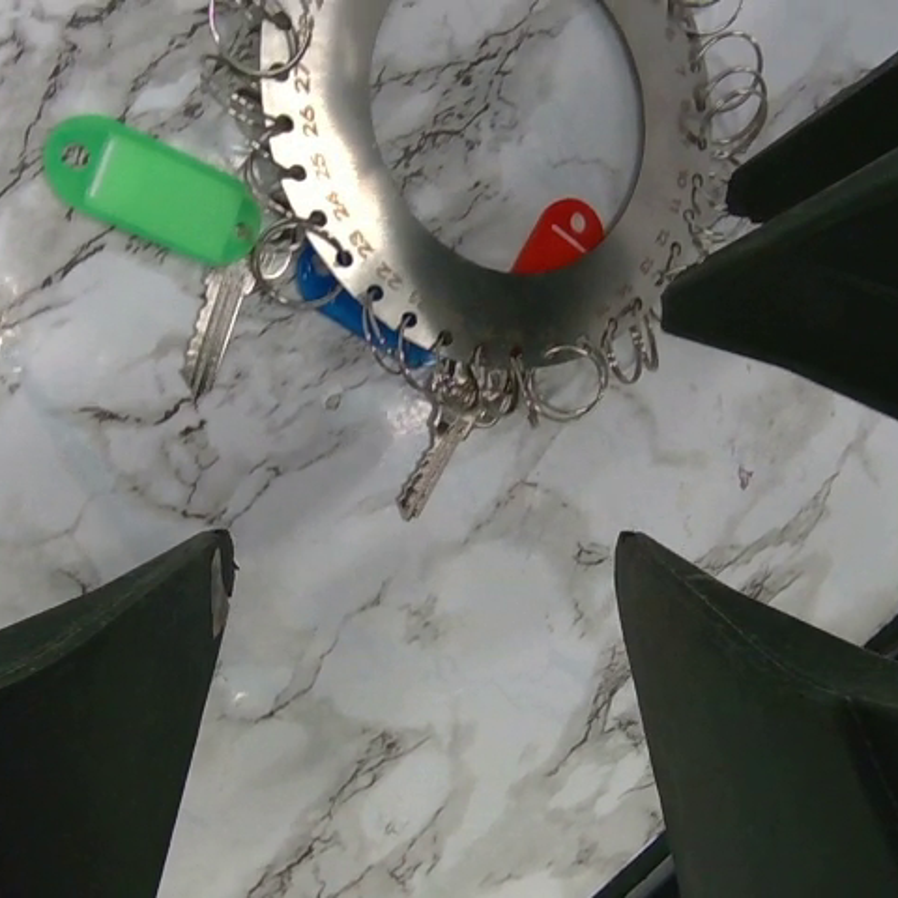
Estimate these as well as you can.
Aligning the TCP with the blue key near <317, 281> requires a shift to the left.
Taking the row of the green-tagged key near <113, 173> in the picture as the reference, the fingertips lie below it.
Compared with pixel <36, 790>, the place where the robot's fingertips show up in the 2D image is higher.
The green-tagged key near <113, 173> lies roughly 11.2cm from the fingertips.
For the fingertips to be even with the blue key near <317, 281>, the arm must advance 7.7cm.
